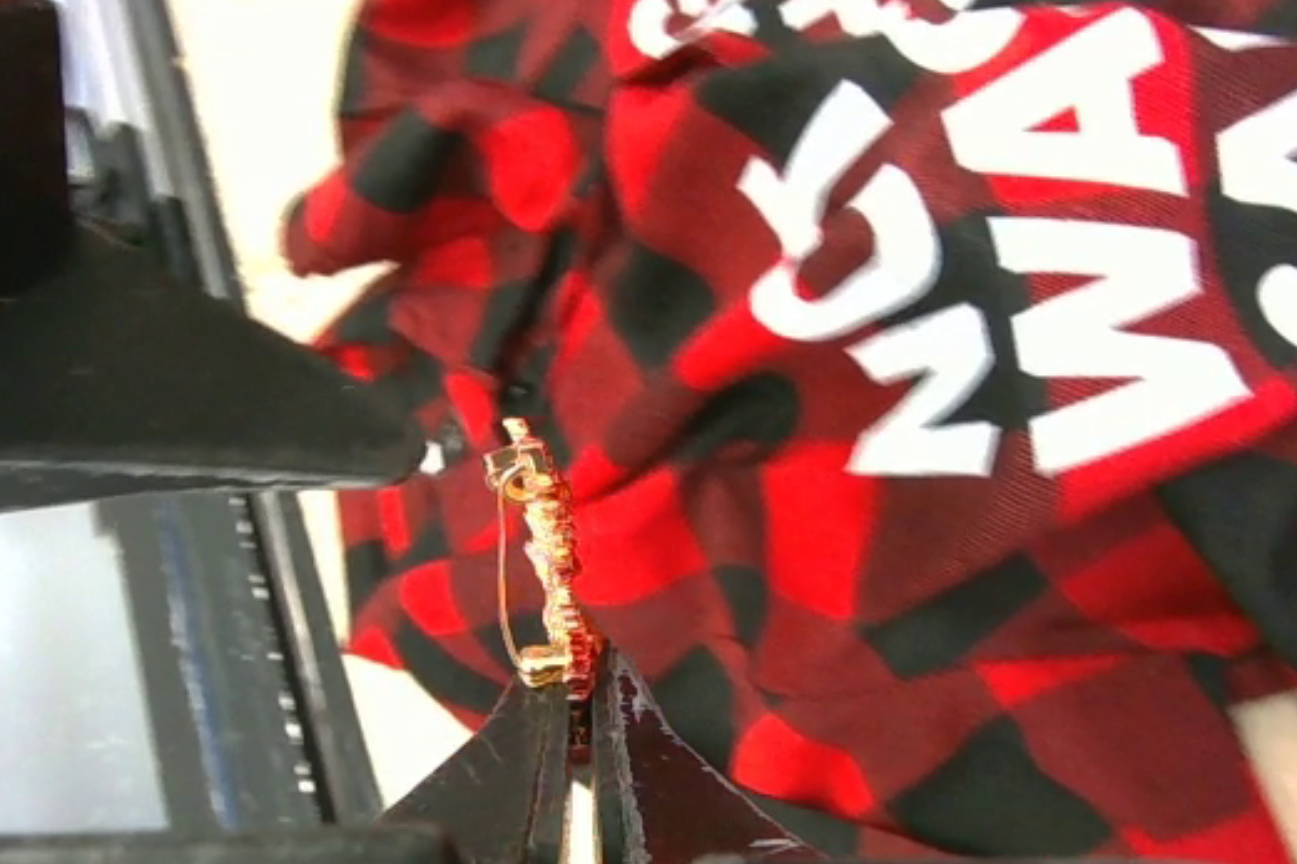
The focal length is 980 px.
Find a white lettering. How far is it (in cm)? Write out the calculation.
Location: (1084, 75)
Edges: (950, 141), (1133, 106)
Apparent size = sqrt((1133 - 950)^2 + (141 - 106)^2) = 186 px
Physical size: about 3.2 cm
Depth = focal length * physical size / apparent size = 980 * 3.2 / 186 = 16.9 cm
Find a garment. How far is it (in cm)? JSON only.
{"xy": [912, 280], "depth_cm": 17.7}
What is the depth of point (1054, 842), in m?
0.220
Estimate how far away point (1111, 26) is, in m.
0.166
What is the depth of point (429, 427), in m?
0.381
